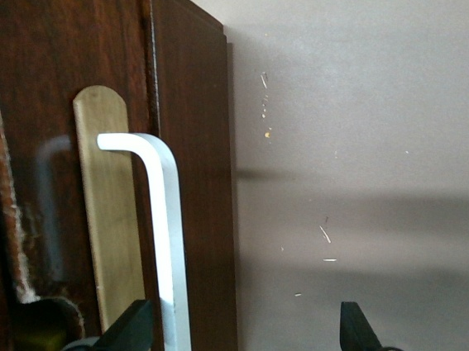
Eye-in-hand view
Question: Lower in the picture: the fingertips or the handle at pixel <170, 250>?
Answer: The fingertips are lower in the picture.

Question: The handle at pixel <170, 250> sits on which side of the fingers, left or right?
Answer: It's left for the handle at pixel <170, 250>.

